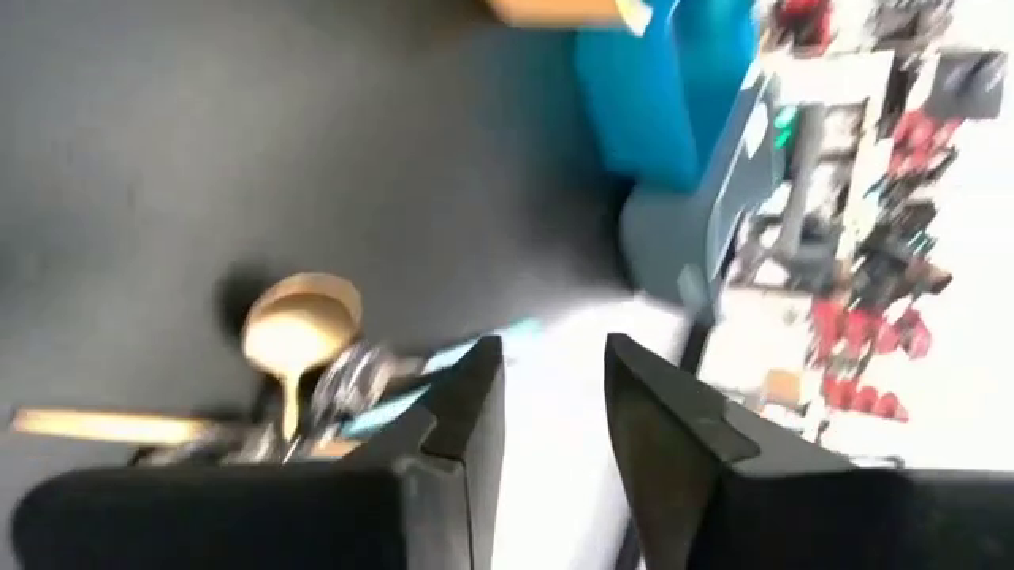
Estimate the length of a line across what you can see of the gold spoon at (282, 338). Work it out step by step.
Physical size: about 3.1 cm
Edge pixels: (248, 317), (321, 363)
Size in the image = sqrt((321 - 248)^2 + (363 - 317)^2) = 86 px
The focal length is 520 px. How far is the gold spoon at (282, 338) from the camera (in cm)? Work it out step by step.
Distance = focal length * physical size / size in the image = 520 * 3.1 / 86 = 18.7 cm
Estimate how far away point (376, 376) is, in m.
0.236
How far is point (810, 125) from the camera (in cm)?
325.8
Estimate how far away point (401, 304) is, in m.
0.243
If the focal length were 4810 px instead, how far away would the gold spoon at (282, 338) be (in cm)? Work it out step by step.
Distance = focal length * physical size / size in the image = 4810 * 3.1 / 86 = 173.4 cm
